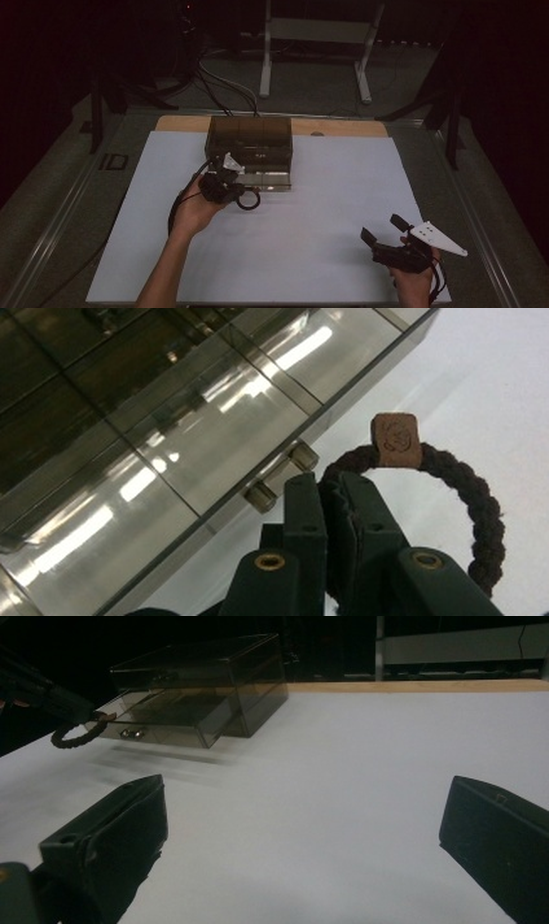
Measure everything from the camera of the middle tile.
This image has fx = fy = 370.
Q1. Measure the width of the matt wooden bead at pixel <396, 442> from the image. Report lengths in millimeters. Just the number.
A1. 13

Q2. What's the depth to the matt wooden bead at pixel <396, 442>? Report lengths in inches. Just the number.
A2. 3.9

